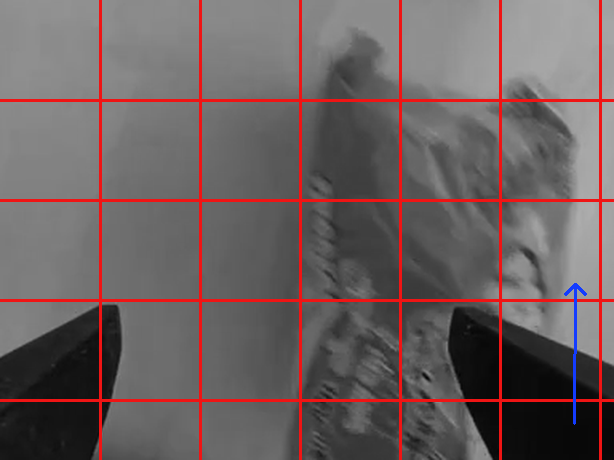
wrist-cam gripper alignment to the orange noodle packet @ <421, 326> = Right by 3.4 cm, down by 0.7 cm.
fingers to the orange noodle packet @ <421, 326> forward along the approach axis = 1.2 cm.
